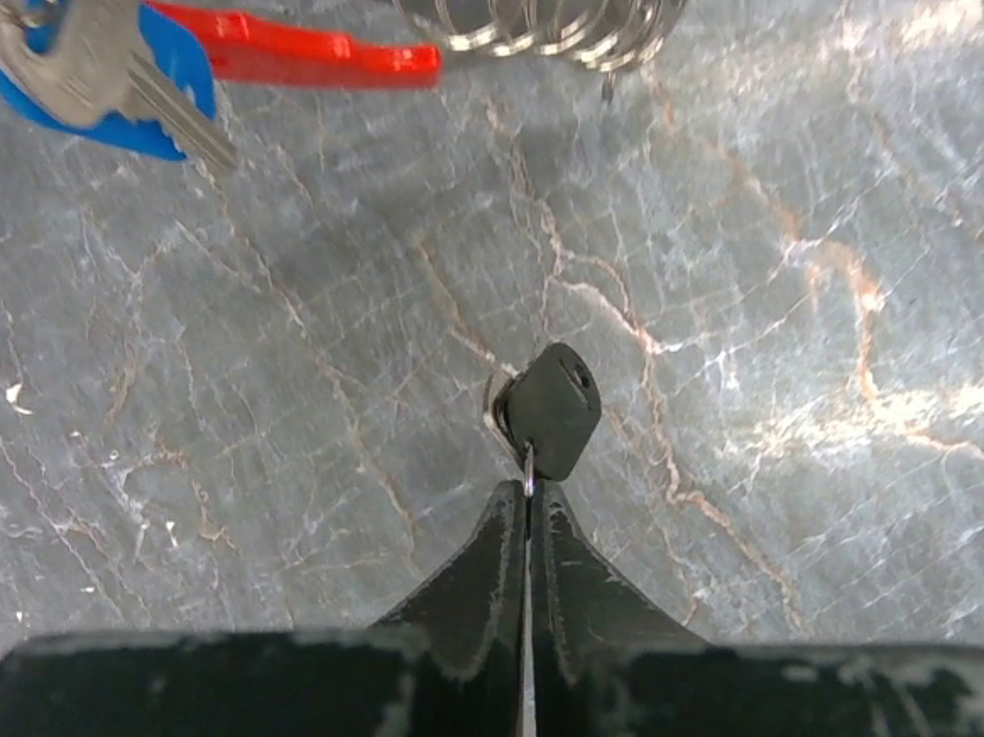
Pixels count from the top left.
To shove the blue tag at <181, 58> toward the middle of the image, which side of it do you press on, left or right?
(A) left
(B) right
A
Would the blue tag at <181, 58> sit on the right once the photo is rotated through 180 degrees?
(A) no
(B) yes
B
